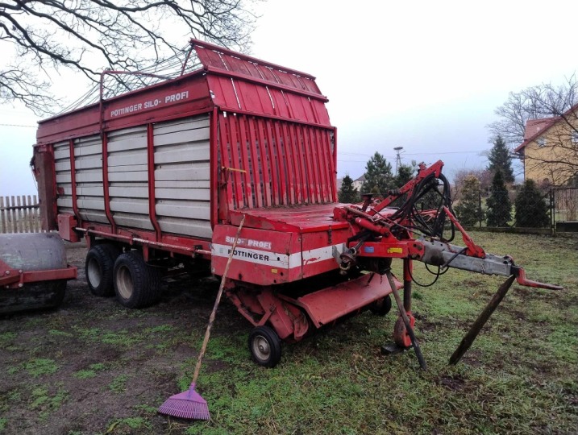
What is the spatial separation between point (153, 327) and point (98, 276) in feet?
6.91

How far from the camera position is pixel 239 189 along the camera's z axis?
13.8ft

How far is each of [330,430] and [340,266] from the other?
4.56 feet

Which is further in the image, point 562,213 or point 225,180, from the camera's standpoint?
point 562,213

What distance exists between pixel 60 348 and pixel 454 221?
418cm

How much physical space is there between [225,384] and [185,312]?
2.17 m

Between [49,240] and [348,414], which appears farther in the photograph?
[49,240]

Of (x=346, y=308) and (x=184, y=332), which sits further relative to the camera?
(x=184, y=332)

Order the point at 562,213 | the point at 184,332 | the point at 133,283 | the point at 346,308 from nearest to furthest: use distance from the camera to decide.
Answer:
1. the point at 346,308
2. the point at 184,332
3. the point at 133,283
4. the point at 562,213

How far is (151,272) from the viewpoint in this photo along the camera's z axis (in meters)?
5.57

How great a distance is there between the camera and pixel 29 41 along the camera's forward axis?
12562mm

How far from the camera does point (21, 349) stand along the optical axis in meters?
4.23

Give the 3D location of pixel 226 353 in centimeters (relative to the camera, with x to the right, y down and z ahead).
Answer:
(-63, 138, 405)

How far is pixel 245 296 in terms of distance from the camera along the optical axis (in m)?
4.09

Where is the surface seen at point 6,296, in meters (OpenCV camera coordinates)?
(-3.56, 1.00, 5.02)

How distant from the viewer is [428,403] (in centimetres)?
305

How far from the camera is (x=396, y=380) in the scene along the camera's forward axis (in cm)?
340

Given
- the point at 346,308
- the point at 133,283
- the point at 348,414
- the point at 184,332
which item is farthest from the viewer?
the point at 133,283

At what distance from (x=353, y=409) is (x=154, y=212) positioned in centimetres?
332

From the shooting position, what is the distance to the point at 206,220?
4297mm

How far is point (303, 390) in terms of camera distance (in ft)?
10.8

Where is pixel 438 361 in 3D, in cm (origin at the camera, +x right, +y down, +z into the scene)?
(139, 134, 371)

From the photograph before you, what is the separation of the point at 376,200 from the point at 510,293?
2818 mm
